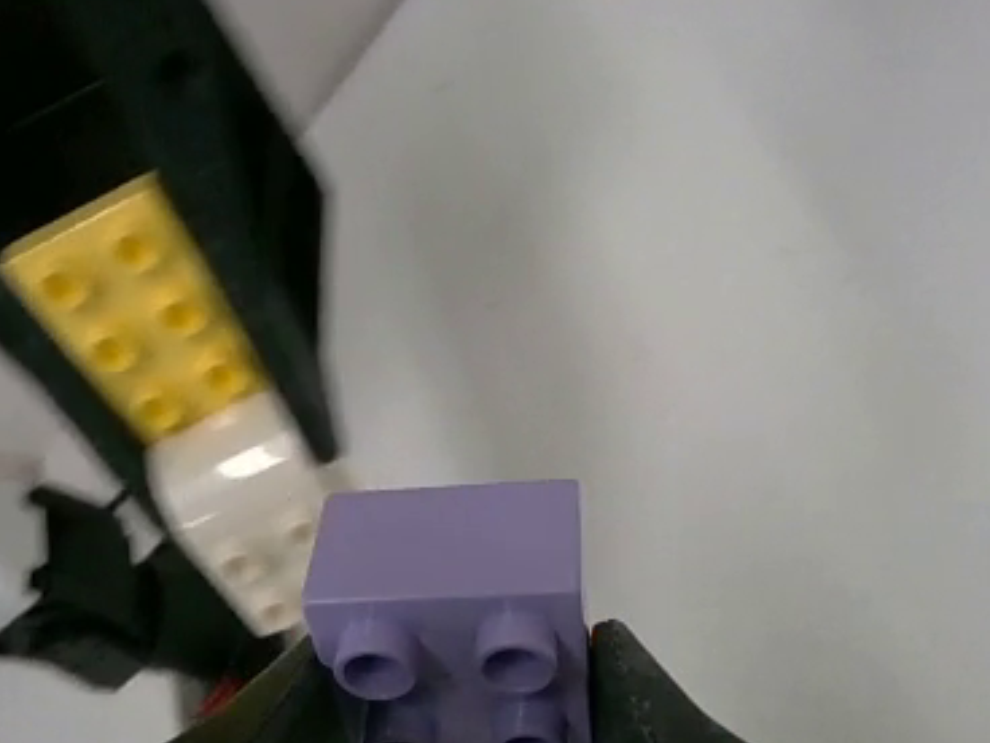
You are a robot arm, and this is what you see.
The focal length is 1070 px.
What would you say the width of the yellow brick at pixel (x=114, y=278) is? Round it. Use a full sentence.

The estimated width of the yellow brick at pixel (x=114, y=278) is 3 cm.

Depth check: which is nearer the camera, the pale purple lego or the yellow brick at pixel (x=114, y=278)? Use a full sentence.

Between the pale purple lego and the yellow brick at pixel (x=114, y=278), the lens is nearest to the pale purple lego.

How long do you think the yellow brick at pixel (x=114, y=278) is? Round it. Use a full sentence.

The actual length of the yellow brick at pixel (x=114, y=278) is close to 5 cm.

